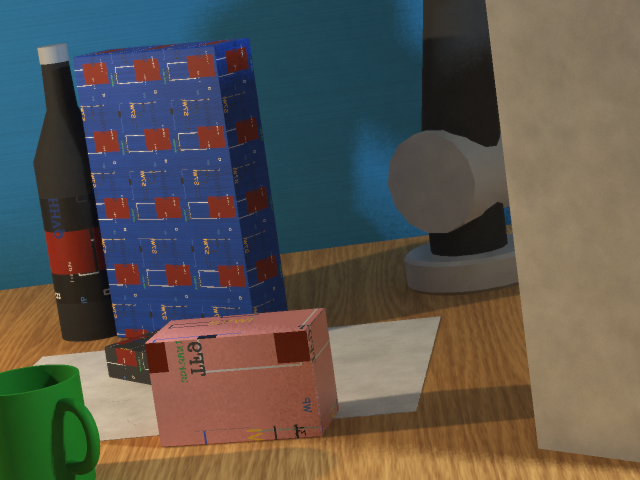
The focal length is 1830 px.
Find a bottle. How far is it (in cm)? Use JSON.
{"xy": [70, 208], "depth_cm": 184.5}
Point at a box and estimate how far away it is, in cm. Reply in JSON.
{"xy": [180, 182], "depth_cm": 176.7}
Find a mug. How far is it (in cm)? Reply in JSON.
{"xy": [46, 425], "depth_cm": 135.6}
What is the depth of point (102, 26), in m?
2.159
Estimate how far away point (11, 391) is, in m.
1.426
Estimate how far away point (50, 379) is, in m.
1.426
